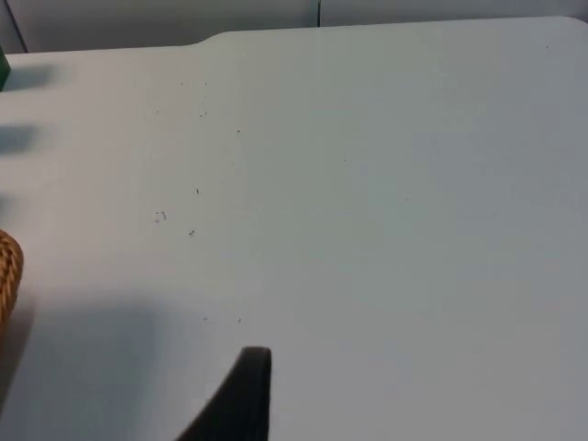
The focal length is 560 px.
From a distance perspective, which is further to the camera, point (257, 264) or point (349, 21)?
point (349, 21)

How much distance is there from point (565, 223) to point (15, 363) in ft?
1.562

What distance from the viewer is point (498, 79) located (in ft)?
2.190

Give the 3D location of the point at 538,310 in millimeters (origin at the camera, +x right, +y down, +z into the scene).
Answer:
(194, 72, 450)

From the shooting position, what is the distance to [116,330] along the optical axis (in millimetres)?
447

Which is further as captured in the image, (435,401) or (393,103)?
(393,103)

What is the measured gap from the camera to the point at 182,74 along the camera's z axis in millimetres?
692

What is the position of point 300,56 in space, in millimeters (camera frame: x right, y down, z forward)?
(7, -204, 713)

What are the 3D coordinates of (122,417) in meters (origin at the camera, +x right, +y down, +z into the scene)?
(-0.121, 0.140, 0.398)

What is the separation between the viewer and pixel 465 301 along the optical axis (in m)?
0.457

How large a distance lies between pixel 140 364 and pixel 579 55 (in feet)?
2.034

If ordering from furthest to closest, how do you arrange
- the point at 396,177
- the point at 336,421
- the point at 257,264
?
the point at 396,177 → the point at 257,264 → the point at 336,421

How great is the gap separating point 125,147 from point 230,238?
178 millimetres

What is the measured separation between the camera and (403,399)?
0.401 metres

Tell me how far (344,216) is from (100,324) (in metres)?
0.232

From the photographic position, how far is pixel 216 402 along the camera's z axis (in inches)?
3.50

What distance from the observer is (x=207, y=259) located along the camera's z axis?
1.621 ft

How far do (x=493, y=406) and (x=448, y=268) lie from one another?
0.406 feet

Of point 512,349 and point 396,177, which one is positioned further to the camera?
point 396,177

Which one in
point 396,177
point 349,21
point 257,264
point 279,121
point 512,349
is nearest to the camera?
point 512,349

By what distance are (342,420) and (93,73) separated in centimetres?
52.2

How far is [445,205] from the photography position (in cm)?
53.2

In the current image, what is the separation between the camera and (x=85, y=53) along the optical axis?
0.730 metres
